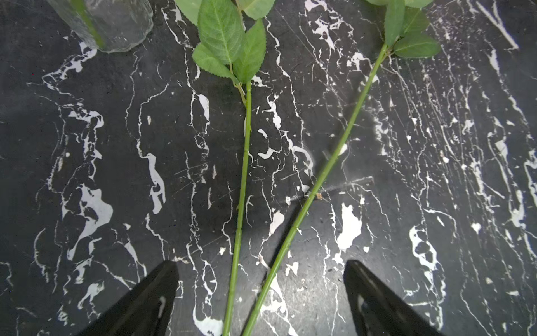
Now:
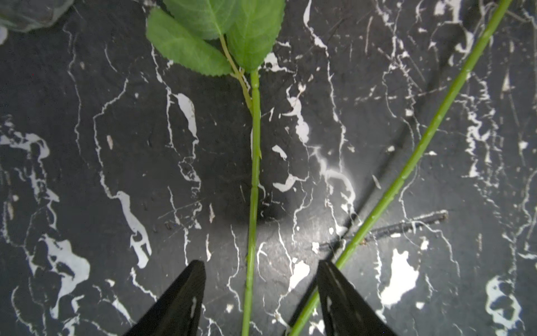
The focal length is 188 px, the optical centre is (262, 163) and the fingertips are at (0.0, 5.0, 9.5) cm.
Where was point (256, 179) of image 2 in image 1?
[247, 148]
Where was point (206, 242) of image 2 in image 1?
[208, 194]
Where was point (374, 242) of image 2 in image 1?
[328, 197]
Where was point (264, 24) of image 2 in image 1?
[255, 57]
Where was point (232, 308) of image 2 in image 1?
[224, 251]
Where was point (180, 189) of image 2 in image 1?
[194, 154]
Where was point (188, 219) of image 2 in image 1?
[197, 175]
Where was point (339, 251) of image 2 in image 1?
[304, 204]
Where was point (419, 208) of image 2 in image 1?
[355, 174]
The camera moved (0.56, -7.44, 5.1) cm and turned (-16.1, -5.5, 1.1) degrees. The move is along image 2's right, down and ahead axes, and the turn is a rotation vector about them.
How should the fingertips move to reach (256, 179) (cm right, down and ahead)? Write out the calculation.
In image 1: (247, 148)
Lens distortion: small
With the camera's turn undone = (247, 148) rotated by (16.1, 5.5, -1.1) degrees = (264, 92)
Parallax in y = 92 − 179 = -87 px
Pixels from centre = 92 − 163 = -71 px
Depth = (focal length × move down − pixels from centre × move ahead) / parallax = (188 × (-7.44) − (-71) × 5.1) / (-87) = (-1398.72 − (-362.1)) / (-87) = -1036.62 / (-87) = 11.9 cm
Right of the camera = (x − centre x) × depth / focal length = (256 − 262) × 11.9 / 188 = -0.4 cm
Down from the camera = (y − centre y) × depth / focal length = (179 − 163) × 11.9 / 188 = 1.0 cm
From the fingertips = (right, down, depth) − fingertips = (-0.4, 1.0, 11.9) − (0.0, 5.0, 9.5) = (-0.4, -4.0, 2.4) cm
Between the fingers? no
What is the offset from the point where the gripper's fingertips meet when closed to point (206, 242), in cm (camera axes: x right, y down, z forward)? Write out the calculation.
In image 1: (208, 194)
Lens distortion: small
With the camera's turn undone = (208, 194) rotated by (16.1, 5.5, -1.1) degrees = (228, 141)
Parallax in y = 141 − 242 = -101 px
Pixels from centre = 141 − 163 = -22 px
Depth = (focal length × move down − pixels from centre × move ahead) / parallax = (188 × (-7.44) − (-22) × 5.1) / (-101) = (-1398.72 − (-112.2)) / (-101) = -1286.52 / (-101) = 12.7 cm
Right of the camera ≈ -3.8 cm
Down from the camera ≈ 5.0 cm
From the fingertips = (right, down, depth) − fingertips = (-3.8, 5.0, 12.7) − (0.0, 5.0, 9.5) = (-3.8, 0.0, 3.2) cm
Between the fingers? no
